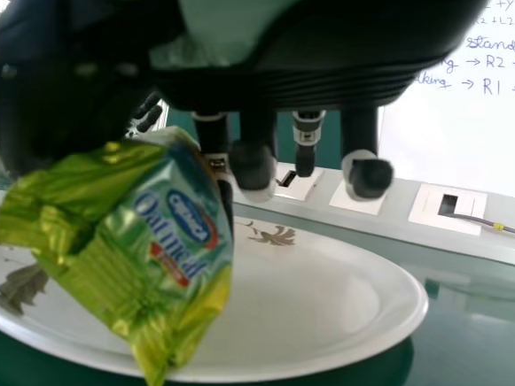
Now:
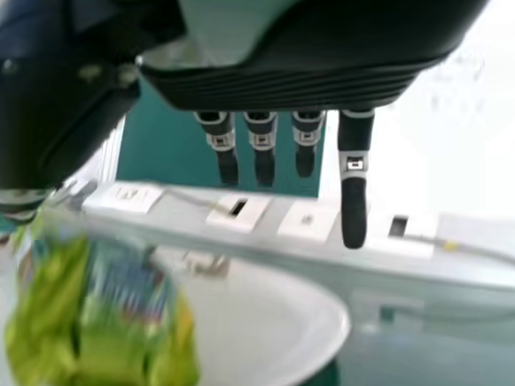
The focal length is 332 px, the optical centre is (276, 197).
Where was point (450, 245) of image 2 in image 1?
[498, 226]
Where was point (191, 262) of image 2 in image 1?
[256, 230]
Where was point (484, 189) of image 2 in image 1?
out of view
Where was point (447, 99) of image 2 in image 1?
[499, 82]
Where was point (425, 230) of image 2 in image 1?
[474, 211]
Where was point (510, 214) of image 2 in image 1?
out of view
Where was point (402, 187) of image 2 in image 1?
[453, 166]
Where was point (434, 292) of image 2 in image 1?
[483, 270]
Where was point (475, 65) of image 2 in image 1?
out of view
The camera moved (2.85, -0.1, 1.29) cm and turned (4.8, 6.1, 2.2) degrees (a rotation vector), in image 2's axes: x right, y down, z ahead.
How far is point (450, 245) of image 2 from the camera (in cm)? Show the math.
Same point in image 1: (498, 226)
Lens distortion: too large to triangulate
Depth ≈ 42.1 cm
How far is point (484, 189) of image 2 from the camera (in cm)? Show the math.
Same point in image 1: out of view, so can't triangulate
Depth ≈ 46.8 cm
